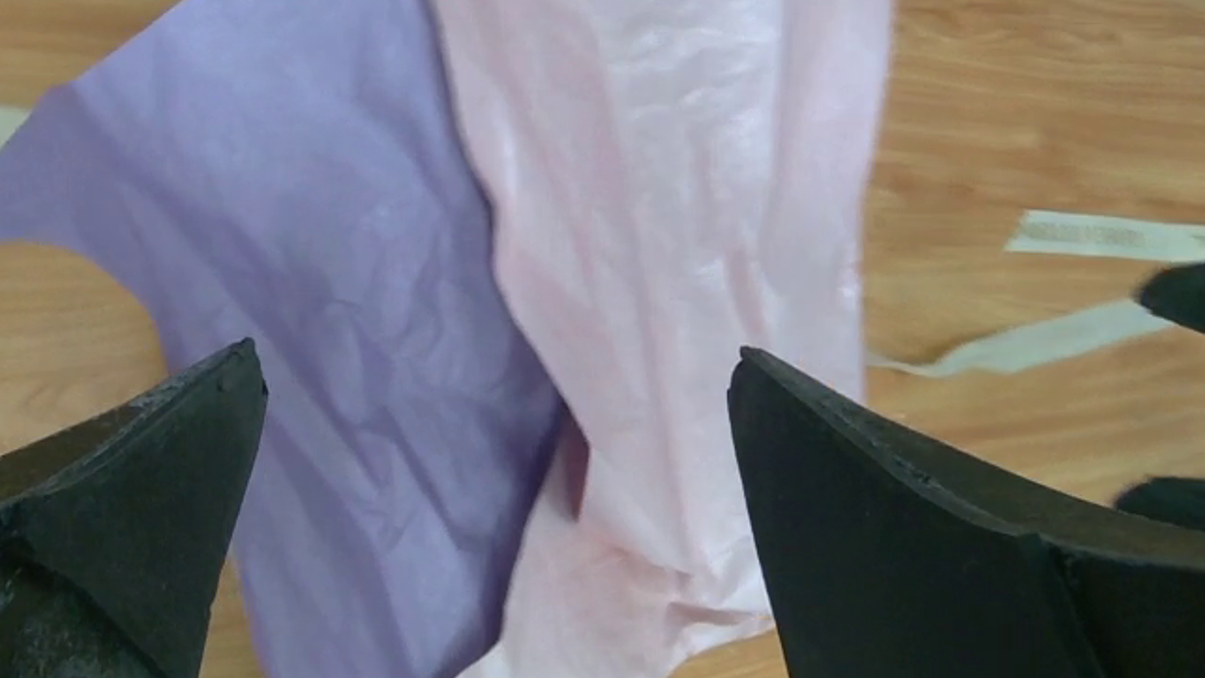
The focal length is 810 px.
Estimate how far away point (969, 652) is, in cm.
7.4
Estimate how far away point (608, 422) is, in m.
0.272
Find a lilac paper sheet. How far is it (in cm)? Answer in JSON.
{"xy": [238, 165], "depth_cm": 26.8}
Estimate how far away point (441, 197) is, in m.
0.306
